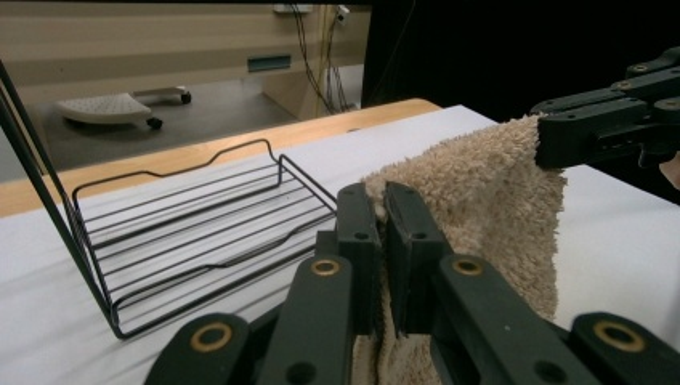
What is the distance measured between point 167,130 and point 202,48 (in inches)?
21.19

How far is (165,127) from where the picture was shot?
171.9cm

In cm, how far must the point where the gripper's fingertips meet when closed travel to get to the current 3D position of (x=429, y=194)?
2.2

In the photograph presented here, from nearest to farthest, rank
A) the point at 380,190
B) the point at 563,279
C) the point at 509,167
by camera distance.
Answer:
the point at 380,190, the point at 509,167, the point at 563,279

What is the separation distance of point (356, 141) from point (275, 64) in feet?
3.93

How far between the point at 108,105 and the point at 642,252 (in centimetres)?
192.5

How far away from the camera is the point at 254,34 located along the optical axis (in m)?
1.44

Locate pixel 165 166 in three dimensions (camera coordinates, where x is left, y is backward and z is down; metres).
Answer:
(0.230, -0.457, -0.035)

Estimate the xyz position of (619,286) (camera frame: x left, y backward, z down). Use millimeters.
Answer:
(-281, -348, 94)

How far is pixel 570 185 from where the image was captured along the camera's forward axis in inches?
19.76

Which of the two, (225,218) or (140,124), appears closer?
(225,218)

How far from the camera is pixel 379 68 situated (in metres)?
1.53

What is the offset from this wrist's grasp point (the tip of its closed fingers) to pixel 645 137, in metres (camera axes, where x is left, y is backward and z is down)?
(-0.121, -0.034, -0.031)

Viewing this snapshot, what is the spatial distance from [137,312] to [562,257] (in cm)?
41.2

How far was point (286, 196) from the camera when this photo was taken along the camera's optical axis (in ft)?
1.34

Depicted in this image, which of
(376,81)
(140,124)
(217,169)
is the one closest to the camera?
(217,169)

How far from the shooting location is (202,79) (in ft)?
4.62

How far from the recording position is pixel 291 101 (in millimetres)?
2000

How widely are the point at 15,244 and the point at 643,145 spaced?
454 millimetres

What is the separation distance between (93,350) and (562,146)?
1.026ft

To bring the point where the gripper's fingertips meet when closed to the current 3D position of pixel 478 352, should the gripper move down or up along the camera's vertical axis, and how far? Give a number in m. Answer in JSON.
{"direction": "down", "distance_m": 0.017}

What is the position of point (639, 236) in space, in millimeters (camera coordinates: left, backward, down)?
(-362, -418, 53)

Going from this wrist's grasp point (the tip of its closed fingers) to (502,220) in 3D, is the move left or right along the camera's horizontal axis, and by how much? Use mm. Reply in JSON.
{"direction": "right", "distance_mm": 64}

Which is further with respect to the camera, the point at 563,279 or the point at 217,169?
the point at 217,169

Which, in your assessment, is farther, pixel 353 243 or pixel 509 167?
pixel 509 167

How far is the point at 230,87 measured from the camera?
2222 millimetres

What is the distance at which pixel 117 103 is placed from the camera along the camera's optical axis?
1.62m
